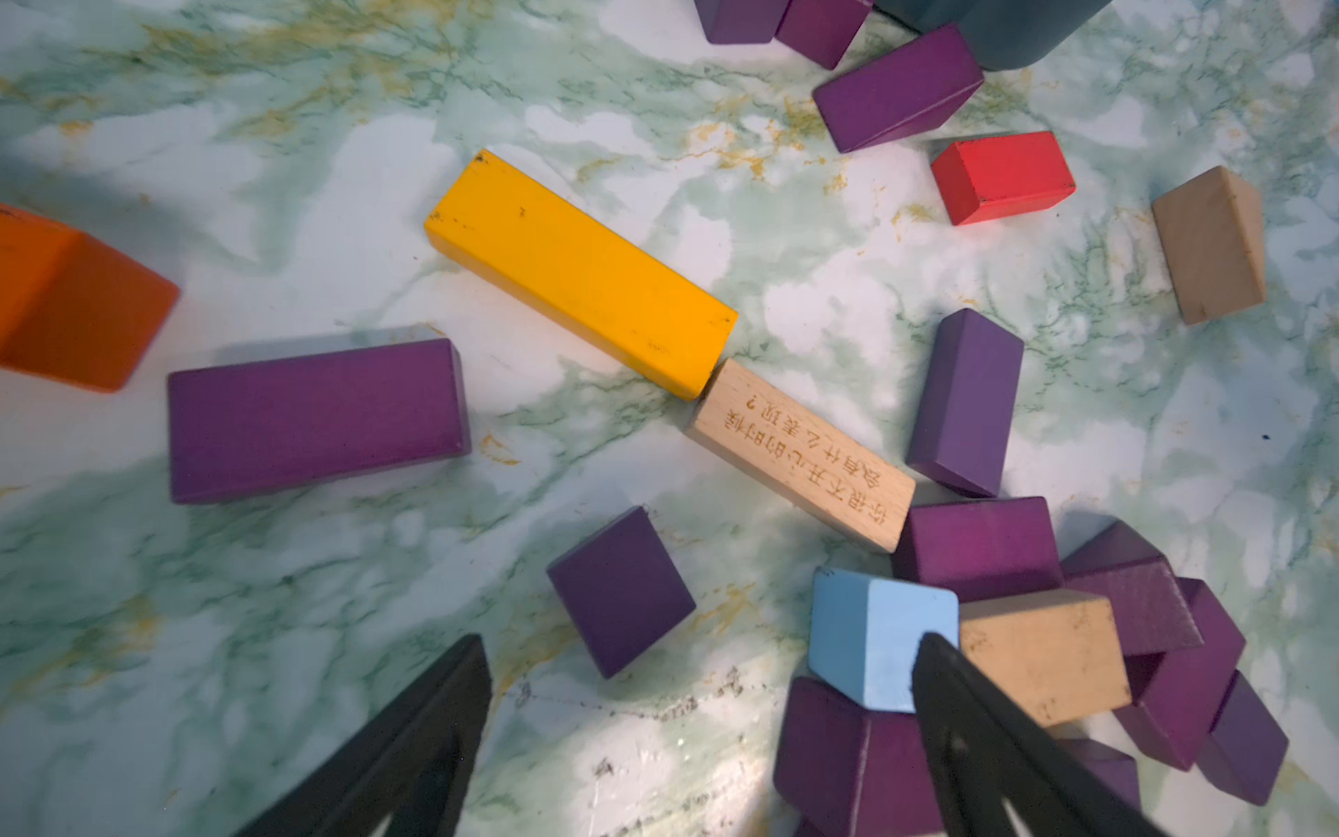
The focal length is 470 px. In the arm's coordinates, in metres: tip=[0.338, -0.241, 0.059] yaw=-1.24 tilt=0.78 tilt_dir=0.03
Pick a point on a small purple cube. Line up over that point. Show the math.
Small purple cube: at (618, 591)
Where the gripper would land: (656, 626)
Offset right in the picture: about -0.011 m
Offset up in the picture: about 0.008 m
Picture right, in the arm's axes = (cos(yaw), sin(yaw)) = (cos(-1.24), sin(-1.24)) = (0.325, -0.946)
Picture up, in the arm's axes = (-sin(yaw), cos(yaw)) = (0.946, 0.325)
Move = offset right * picture right + offset up * picture up = -0.011 * (0.325, -0.946) + 0.008 * (0.946, 0.325) = (0.004, 0.013) m
Goal = tip + move = (0.338, -0.241) + (0.004, 0.013) = (0.342, -0.228) m
Length of the move = sqrt(0.004^2 + 0.013^2) = 0.014 m
Already lined up (within 0.02 m)? 0.014 < 0.02, so yes
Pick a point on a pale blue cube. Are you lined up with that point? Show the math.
Pale blue cube: at (869, 637)
Where the gripper would land: (656, 626)
Offset right in the picture: about 0.054 m
Offset up in the picture: about -0.003 m
Picture right, in the arm's axes = (cos(yaw), sin(yaw)) = (cos(-1.24), sin(-1.24)) = (0.325, -0.946)
Picture up, in the arm's axes = (-sin(yaw), cos(yaw)) = (0.946, 0.325)
Move = offset right * picture right + offset up * picture up = 0.054 * (0.325, -0.946) + (-0.003) * (0.946, 0.325) = (0.015, -0.052) m
Goal = tip + move = (0.338, -0.241) + (0.015, -0.052) = (0.353, -0.293) m
Length of the move = sqrt(0.015^2 + (-0.052)^2) = 0.054 m
Lined up (within 0.02 m)? 0.054 >= 0.02, so no
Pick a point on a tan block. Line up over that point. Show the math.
Tan block: at (796, 453)
Where the gripper would land: (656, 626)
Offset right in the picture: about 0.043 m
Offset up in the picture: about 0.045 m
Picture right, in the arm's axes = (cos(yaw), sin(yaw)) = (cos(-1.24), sin(-1.24)) = (0.325, -0.946)
Picture up, in the arm's axes = (-sin(yaw), cos(yaw)) = (0.946, 0.325)
Move = offset right * picture right + offset up * picture up = 0.043 * (0.325, -0.946) + 0.045 * (0.946, 0.325) = (0.057, -0.026) m
Goal = tip + move = (0.338, -0.241) + (0.057, -0.026) = (0.395, -0.267) m
Length of the move = sqrt(0.057^2 + (-0.026)^2) = 0.063 m
Already lined up (within 0.02 m)? 0.063 >= 0.02, so no
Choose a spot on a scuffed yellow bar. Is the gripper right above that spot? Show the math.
Scuffed yellow bar: at (581, 272)
Where the gripper would land: (656, 626)
Offset right in the picture: about -0.026 m
Offset up in the picture: about 0.094 m
Picture right, in the arm's axes = (cos(yaw), sin(yaw)) = (cos(-1.24), sin(-1.24)) = (0.325, -0.946)
Picture up, in the arm's axes = (-sin(yaw), cos(yaw)) = (0.946, 0.325)
Move = offset right * picture right + offset up * picture up = -0.026 * (0.325, -0.946) + 0.094 * (0.946, 0.325) = (0.080, 0.055) m
Goal = tip + move = (0.338, -0.241) + (0.080, 0.055) = (0.418, -0.186) m
Length of the move = sqrt(0.080^2 + 0.055^2) = 0.097 m
Lined up (within 0.02 m)? 0.097 >= 0.02, so no
